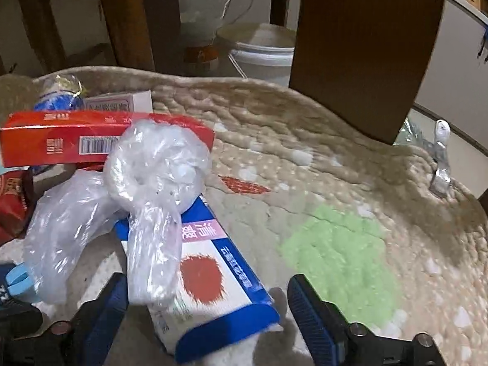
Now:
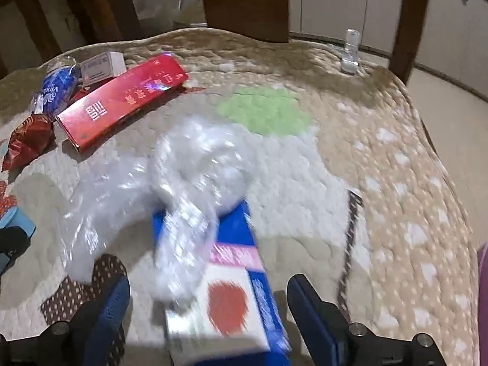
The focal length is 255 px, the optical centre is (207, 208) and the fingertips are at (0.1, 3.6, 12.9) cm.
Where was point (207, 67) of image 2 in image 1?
[273, 148]
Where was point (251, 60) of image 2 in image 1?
[337, 156]
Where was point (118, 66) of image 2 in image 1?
[140, 110]
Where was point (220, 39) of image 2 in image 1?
[303, 113]
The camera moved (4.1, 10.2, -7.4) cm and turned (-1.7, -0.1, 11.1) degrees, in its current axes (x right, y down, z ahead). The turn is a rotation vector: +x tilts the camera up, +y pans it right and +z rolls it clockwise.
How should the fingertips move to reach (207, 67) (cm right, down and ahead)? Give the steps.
In image 1: (273, 148)
Lens distortion: too large to triangulate
Estimated depth ≈ 26.1 cm
Right of the camera ≈ 0.0 cm
Down from the camera ≈ -16.2 cm
From the fingertips = (right, down, depth) - fingertips = (0.0, -16.2, 26.1) - (0.1, 3.6, 12.9) = (-0.1, -19.8, 13.2) cm
Between the fingers? no
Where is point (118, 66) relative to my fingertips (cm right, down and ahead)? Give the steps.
In image 1: (140, 110)
Lens distortion: too large to triangulate
Estimated depth ≈ 25.5 cm
Right of the camera ≈ -10.5 cm
Down from the camera ≈ -16.7 cm
From the fingertips = (right, down, depth) - fingertips = (-10.5, -16.7, 25.5) - (0.1, 3.6, 12.9) = (-10.6, -20.3, 12.6) cm
Between the fingers? no
